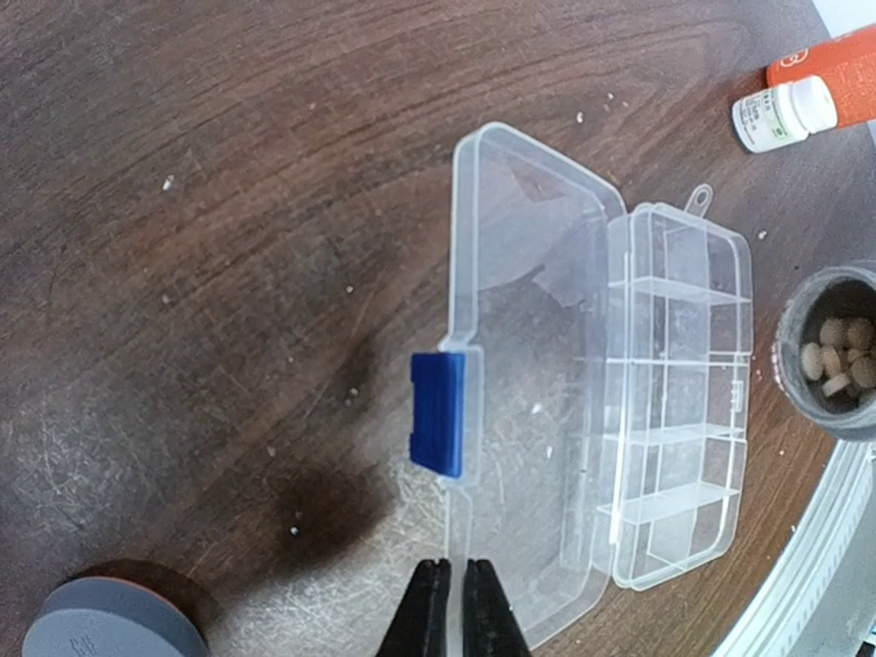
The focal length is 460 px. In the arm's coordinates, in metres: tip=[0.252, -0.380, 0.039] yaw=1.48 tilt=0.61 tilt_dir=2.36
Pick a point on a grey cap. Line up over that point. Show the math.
Grey cap: at (96, 616)
Going straight down, the gripper lands at: (411, 536)
Error right in the picture: about -0.083 m
Error up in the picture: about -0.011 m
Picture right, in the arm's axes = (cos(yaw), sin(yaw)) = (cos(1.48), sin(1.48)) = (0.091, 0.996)
Picture up, in the arm's axes = (-sin(yaw), cos(yaw)) = (-0.996, 0.091)
Move = error right * picture right + error up * picture up = -0.083 * (0.091, 0.996) + (-0.011) * (-0.996, 0.091) = (0.003, -0.084) m
New position = tip + move = (0.252, -0.380) + (0.003, -0.084) = (0.255, -0.464) m
Length of the move = sqrt(0.003^2 + (-0.084)^2) = 0.084 m
Lined up before the move (within 0.02 m)? 0.084 >= 0.02, so no
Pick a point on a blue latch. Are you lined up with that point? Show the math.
Blue latch: at (435, 372)
Going straight down, the gripper lands at: (411, 536)
Error right in the picture: about -0.004 m
Error up in the picture: about 0.047 m
Picture right, in the arm's axes = (cos(yaw), sin(yaw)) = (cos(1.48), sin(1.48)) = (0.091, 0.996)
Picture up, in the arm's axes = (-sin(yaw), cos(yaw)) = (-0.996, 0.091)
Move = error right * picture right + error up * picture up = -0.004 * (0.091, 0.996) + 0.047 * (-0.996, 0.091) = (-0.047, 0.000) m
New position = tip + move = (0.252, -0.380) + (-0.047, 0.000) = (0.205, -0.380) m
Length of the move = sqrt((-0.047)^2 + 0.000^2) = 0.047 m
Lined up (within 0.02 m)? 0.047 >= 0.02, so no
